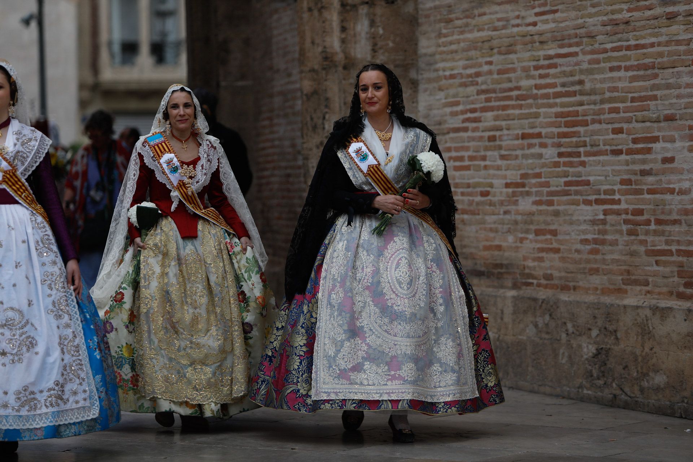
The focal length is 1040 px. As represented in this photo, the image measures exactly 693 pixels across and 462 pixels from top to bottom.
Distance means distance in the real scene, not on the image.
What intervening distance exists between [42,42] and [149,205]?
1495 centimetres

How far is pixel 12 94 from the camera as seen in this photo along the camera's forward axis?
5.59m

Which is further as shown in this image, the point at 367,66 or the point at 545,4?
the point at 545,4

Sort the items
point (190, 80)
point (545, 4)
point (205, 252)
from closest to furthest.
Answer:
point (205, 252) < point (545, 4) < point (190, 80)

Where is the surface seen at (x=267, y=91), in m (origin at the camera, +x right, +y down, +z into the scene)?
(-0.87, -1.54, 11.48)

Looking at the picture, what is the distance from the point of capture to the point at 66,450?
18.9 feet

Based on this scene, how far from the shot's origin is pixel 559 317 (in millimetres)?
7586

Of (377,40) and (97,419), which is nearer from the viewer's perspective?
(97,419)

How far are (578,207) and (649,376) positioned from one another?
1.32m

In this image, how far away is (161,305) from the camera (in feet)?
20.3

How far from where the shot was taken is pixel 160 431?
20.8ft

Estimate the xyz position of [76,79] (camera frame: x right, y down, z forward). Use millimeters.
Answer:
(-8716, -4903, 33719)

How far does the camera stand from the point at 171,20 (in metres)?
36.0

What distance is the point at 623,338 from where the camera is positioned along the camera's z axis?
7098 mm

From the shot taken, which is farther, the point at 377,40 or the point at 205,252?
the point at 377,40

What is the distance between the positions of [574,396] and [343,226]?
8.14 ft

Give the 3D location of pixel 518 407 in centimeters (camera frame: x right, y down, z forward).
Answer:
(119, 122, 721)

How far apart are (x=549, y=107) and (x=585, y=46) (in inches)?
20.9

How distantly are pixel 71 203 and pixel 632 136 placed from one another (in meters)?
5.21

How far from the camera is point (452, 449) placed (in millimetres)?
5680

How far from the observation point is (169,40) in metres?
35.8

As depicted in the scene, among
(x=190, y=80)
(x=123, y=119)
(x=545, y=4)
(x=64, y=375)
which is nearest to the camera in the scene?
(x=64, y=375)

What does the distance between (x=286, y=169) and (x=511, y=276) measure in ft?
12.1
